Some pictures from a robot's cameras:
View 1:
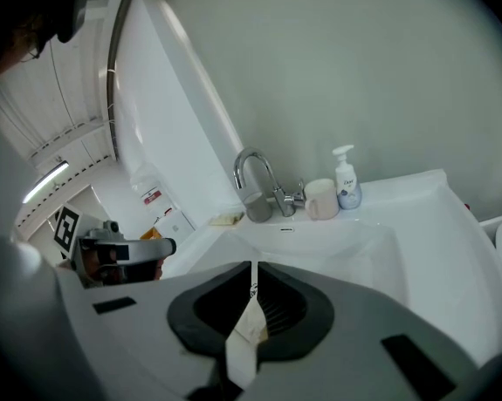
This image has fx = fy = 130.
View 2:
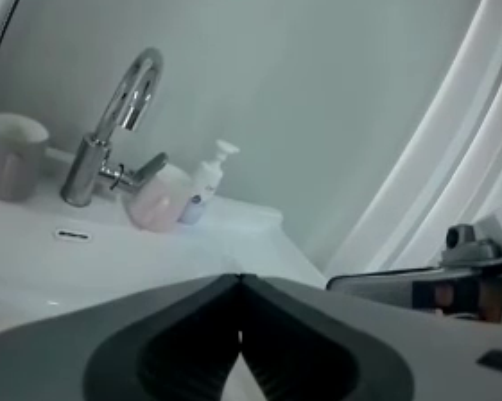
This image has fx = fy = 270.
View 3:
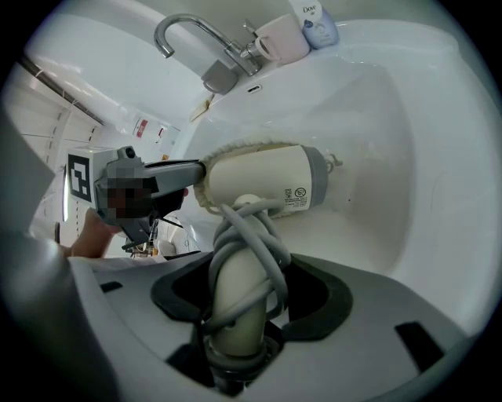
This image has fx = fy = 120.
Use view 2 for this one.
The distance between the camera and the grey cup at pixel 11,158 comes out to 245 mm.
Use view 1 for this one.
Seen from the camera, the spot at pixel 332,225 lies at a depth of 321 mm.
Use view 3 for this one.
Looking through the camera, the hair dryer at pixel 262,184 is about 102 mm away.
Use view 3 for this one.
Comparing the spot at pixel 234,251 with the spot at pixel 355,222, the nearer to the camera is the spot at pixel 234,251.
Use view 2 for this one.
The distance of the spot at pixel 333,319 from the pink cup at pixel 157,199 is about 360 mm.
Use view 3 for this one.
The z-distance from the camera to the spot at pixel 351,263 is 139 mm.
